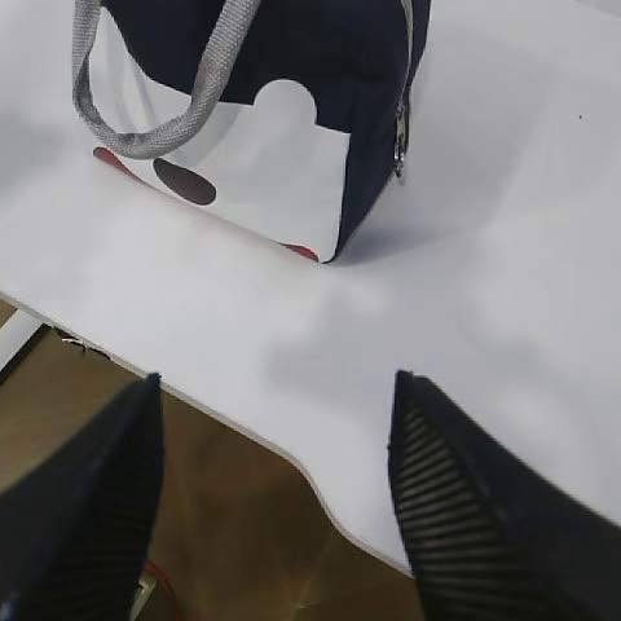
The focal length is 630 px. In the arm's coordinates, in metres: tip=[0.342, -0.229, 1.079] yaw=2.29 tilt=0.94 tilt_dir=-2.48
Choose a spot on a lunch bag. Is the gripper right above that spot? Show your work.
Lunch bag: at (293, 168)
Going straight down, the gripper lands at: (234, 569)
Error right in the picture: about 0.033 m
Error up in the picture: about 0.233 m
Picture right, in the arm's axes = (cos(yaw), sin(yaw)) = (cos(2.29), sin(2.29)) = (-0.659, 0.752)
Picture up, in the arm's axes = (-sin(yaw), cos(yaw)) = (-0.752, -0.659)
Move = error right * picture right + error up * picture up = 0.033 * (-0.659, 0.752) + 0.233 * (-0.752, -0.659) = (-0.197, -0.129) m
New position = tip + move = (0.342, -0.229) + (-0.197, -0.129) = (0.145, -0.358) m
Length of the move = sqrt((-0.197)^2 + (-0.129)^2) = 0.235 m
Lined up (within 0.02 m)? 0.235 >= 0.02, so no
